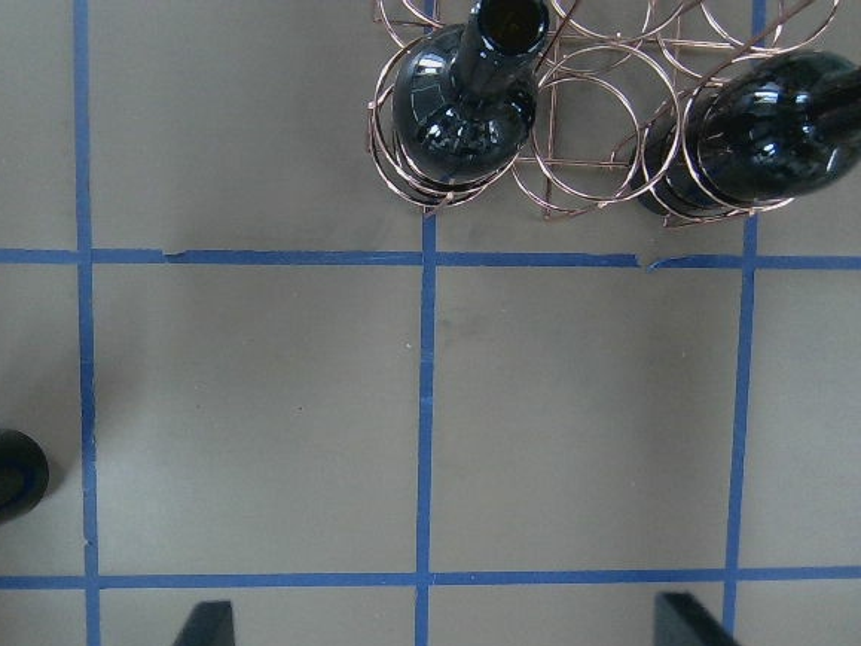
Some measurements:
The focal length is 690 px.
Viewed through the wrist-mounted camera, the bottle at x=466, y=85 is displaced vertically from the gripper's boresight by 0.16 metres up.
Aligning the TCP with the bottle at x=466, y=85 requires a shift to the right.
The fingertips would draw level with the bottle at x=466, y=85 after a forward move of 0.14 metres.
